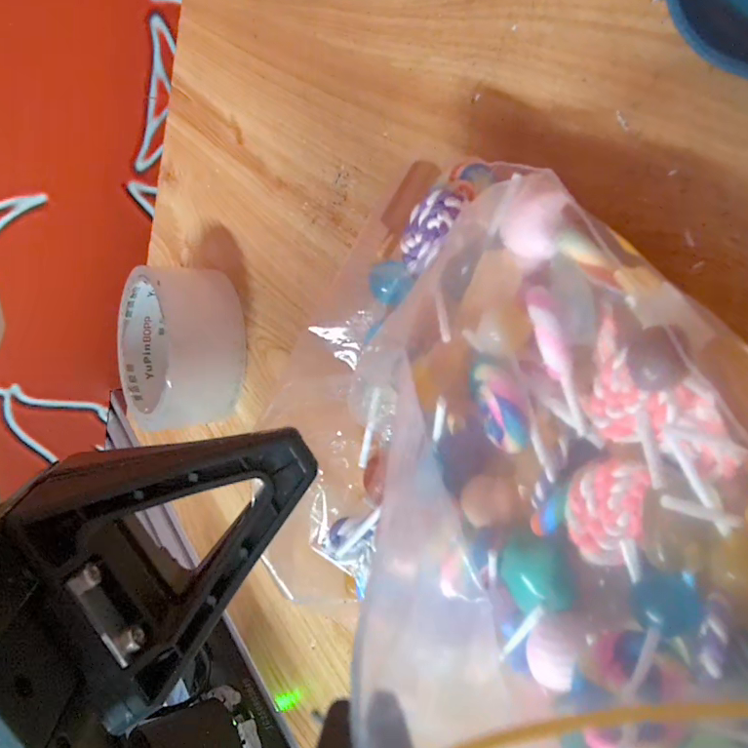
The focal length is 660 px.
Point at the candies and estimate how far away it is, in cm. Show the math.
Pixel: (602, 497)
Edge pixels: (567, 504), (644, 515)
Apparent size = √((644 - 567)² + (515 - 504)²) = 78 px
Actual size ≈ 1.7 cm
Depth = focal length · actual size / apparent size = 660 · 1.7 / 78 = 14.4 cm
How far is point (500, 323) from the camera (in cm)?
17.5
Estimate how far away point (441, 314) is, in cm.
19.1
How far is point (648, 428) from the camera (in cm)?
14.5
